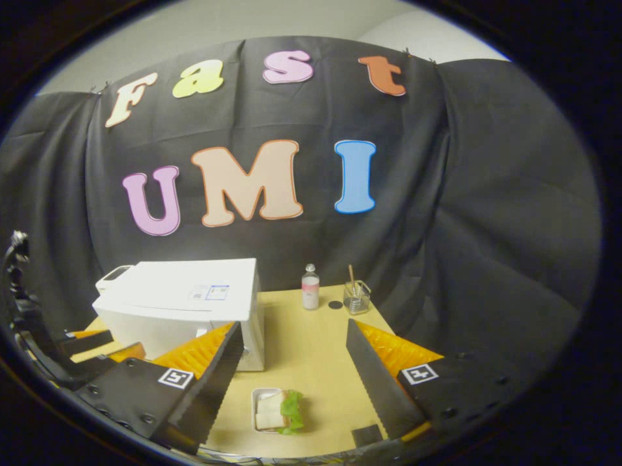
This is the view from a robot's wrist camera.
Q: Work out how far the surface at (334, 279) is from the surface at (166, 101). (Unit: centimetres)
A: 111.2 centimetres.
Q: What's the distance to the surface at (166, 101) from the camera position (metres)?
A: 0.499 metres.
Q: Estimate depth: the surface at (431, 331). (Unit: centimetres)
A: 78.4 centimetres.
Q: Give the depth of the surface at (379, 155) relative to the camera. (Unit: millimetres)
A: 690 millimetres.
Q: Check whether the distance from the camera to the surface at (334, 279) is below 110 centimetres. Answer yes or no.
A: Yes.
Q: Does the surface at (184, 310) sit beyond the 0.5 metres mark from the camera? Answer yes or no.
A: No.
